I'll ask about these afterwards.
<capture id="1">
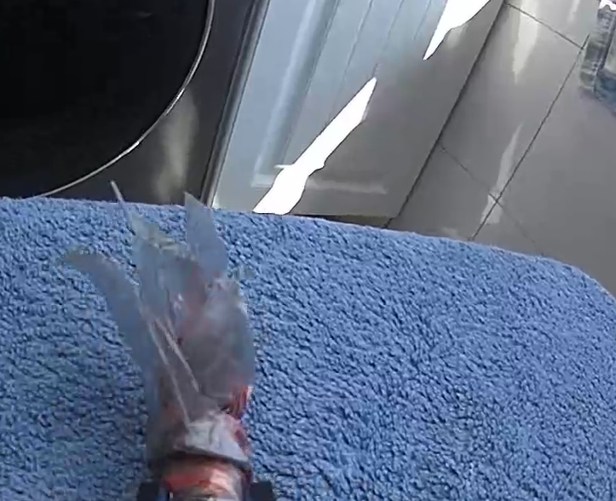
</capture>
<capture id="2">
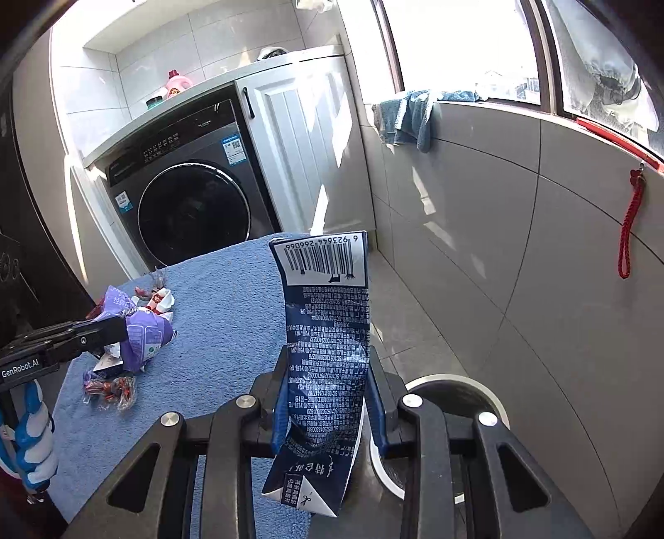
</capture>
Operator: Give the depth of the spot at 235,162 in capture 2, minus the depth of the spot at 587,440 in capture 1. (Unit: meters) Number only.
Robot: 0.588
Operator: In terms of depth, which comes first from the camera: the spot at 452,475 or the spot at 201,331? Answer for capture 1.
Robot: spot at 201,331
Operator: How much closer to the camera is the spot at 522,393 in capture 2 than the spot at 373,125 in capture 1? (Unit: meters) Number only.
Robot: 0.454
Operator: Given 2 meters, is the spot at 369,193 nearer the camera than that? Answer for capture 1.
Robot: yes
